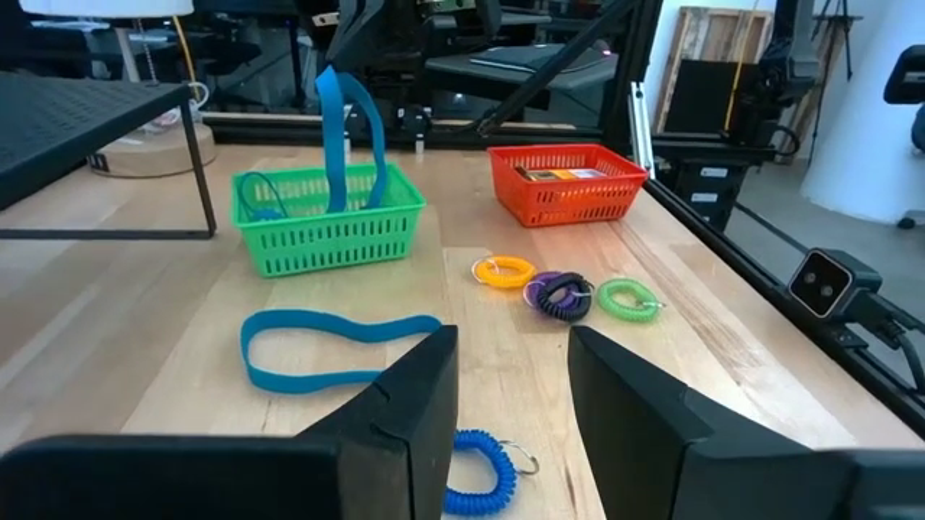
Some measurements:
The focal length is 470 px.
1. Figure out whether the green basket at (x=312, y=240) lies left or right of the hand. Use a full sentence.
To line up with the green basket at (x=312, y=240), the gripper must shift left.
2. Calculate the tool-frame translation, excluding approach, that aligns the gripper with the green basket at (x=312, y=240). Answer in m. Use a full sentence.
To line the gripper up with the green basket at (x=312, y=240) in its own frame, it should move 0.144 m left and 0.062 m down.
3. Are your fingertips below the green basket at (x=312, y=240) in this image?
Yes.
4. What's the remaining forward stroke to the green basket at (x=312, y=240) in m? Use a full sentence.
The green basket at (x=312, y=240) lies ahead of the gripper tips, along the gripper axis, by 0.291 m.
